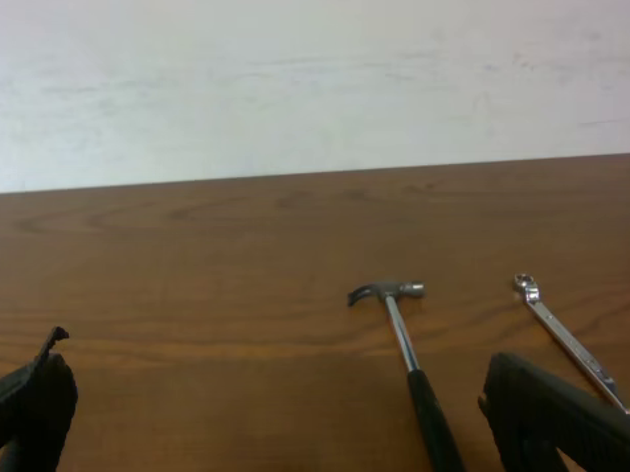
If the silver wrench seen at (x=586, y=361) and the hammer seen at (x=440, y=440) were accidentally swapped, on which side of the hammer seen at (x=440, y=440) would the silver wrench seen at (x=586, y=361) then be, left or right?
left

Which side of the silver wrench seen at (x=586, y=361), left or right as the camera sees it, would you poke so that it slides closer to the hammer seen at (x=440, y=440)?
right

